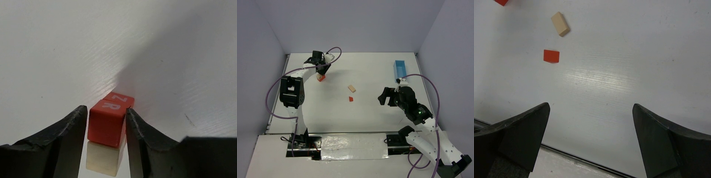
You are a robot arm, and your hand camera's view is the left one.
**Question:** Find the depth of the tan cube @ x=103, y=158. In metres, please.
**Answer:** 0.156 m.

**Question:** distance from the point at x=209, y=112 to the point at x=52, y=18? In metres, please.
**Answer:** 0.197 m.

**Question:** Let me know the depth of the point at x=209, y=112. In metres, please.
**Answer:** 0.184 m.

